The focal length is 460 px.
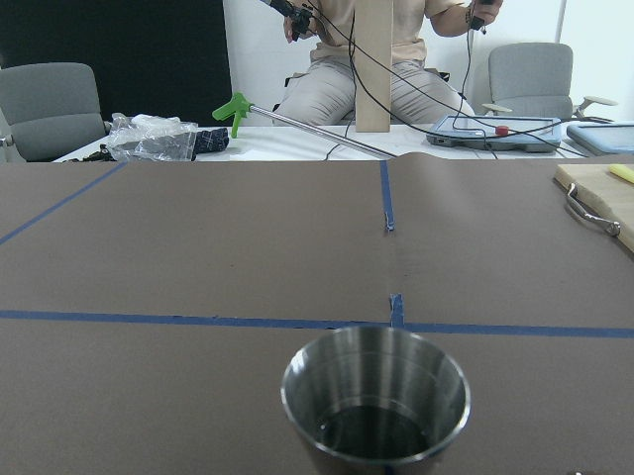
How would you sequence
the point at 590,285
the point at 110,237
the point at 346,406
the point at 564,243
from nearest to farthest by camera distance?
1. the point at 346,406
2. the point at 590,285
3. the point at 564,243
4. the point at 110,237

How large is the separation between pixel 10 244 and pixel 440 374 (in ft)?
1.63

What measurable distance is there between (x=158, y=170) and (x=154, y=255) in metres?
0.29

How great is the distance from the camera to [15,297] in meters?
0.39

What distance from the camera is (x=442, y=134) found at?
1.10 meters

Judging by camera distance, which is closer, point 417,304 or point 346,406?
point 346,406

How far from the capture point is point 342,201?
547 millimetres

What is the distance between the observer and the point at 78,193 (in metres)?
0.61

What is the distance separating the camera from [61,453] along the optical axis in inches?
9.55

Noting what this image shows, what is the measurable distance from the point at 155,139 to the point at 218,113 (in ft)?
1.19

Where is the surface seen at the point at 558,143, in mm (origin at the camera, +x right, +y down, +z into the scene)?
(531, -212, 1015)

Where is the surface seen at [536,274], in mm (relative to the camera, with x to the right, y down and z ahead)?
(182, 29, 382)

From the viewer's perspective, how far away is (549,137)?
103.4 centimetres

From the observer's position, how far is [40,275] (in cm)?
41.6

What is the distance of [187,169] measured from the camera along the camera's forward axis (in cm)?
68.3

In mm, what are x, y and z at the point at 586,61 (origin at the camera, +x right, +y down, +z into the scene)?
(1393, -923, 2371)

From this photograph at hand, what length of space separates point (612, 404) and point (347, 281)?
199 millimetres

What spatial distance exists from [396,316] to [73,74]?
2367mm

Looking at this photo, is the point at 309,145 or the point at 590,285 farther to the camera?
the point at 309,145

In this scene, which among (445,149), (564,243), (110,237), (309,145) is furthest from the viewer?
(309,145)

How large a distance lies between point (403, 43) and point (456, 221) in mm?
1324

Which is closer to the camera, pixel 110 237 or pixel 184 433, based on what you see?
pixel 184 433

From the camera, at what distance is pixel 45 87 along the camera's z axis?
2123mm
